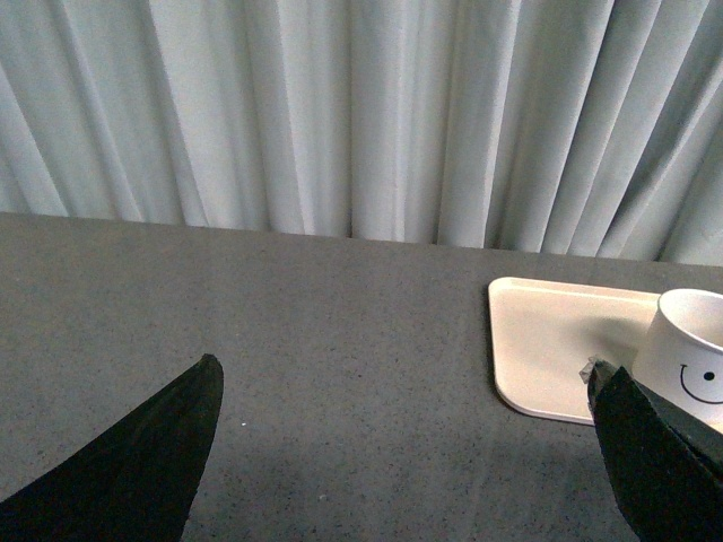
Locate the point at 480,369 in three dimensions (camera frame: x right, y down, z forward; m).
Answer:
(0.117, 0.091, 0.442)

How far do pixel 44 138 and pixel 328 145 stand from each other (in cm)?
42.5

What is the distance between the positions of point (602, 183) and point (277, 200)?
45.1cm

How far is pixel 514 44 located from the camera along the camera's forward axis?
517 millimetres

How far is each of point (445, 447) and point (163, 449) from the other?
322mm

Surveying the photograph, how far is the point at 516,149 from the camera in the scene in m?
0.610

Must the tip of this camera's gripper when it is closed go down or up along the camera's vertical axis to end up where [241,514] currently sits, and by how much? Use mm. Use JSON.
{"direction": "down", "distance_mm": 142}

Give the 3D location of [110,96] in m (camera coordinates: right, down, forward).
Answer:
(-0.345, -0.249, 0.614)

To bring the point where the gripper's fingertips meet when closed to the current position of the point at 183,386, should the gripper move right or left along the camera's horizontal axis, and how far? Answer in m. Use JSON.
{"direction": "left", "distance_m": 0.043}

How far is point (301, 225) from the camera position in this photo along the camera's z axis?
688mm

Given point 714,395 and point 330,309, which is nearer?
point 714,395

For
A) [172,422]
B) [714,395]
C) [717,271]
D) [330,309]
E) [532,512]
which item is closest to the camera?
[172,422]

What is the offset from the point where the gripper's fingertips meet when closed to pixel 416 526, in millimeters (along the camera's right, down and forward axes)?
(29, 148, 203)

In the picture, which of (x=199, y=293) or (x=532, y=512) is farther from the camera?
(x=199, y=293)

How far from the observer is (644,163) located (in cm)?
57.5

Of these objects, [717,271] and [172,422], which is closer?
[172,422]

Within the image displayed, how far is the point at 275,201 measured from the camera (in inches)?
26.67

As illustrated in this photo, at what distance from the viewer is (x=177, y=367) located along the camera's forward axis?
437mm

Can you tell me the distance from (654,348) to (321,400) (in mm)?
289

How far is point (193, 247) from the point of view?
664 millimetres

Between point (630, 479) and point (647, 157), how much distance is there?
60.9 centimetres

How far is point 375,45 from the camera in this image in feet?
1.734

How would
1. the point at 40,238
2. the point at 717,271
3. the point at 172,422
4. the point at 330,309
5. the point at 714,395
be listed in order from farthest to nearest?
1. the point at 40,238
2. the point at 717,271
3. the point at 330,309
4. the point at 714,395
5. the point at 172,422

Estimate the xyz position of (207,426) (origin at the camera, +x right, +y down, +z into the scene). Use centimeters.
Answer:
(-3.1, 3.0, 9.1)

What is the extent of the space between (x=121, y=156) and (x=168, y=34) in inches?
8.03

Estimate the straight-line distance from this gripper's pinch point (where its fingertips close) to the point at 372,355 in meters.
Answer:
0.361

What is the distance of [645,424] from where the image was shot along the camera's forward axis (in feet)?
0.262
